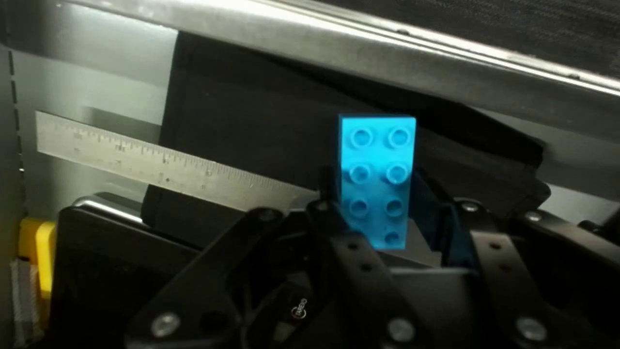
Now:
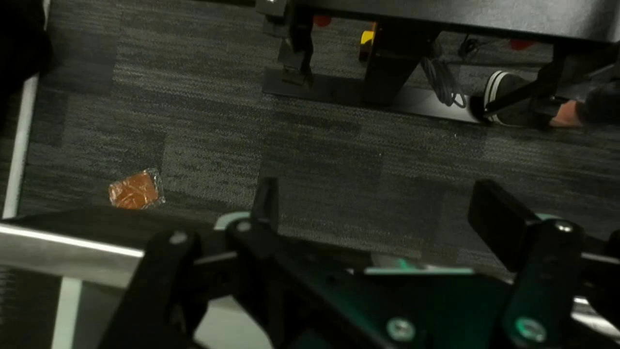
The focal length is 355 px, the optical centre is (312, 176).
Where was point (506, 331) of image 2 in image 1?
on the gripper
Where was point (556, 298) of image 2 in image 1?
on the gripper
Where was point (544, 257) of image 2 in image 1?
on the gripper
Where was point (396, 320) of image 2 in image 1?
on the gripper
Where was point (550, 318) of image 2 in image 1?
on the gripper
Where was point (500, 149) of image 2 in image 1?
out of view
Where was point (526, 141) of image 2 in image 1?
out of view
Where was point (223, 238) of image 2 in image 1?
on the gripper
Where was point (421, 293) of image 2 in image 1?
on the gripper
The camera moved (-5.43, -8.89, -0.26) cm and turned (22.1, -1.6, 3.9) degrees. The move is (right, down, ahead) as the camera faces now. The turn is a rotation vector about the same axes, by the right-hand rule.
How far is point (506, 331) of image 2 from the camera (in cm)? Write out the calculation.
Match in image 1: it moves with the camera, so can't triangulate
Depth ~ 7.0 cm
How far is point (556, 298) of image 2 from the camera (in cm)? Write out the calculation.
Match in image 1: it moves with the camera, so can't triangulate
Depth ~ 7.6 cm
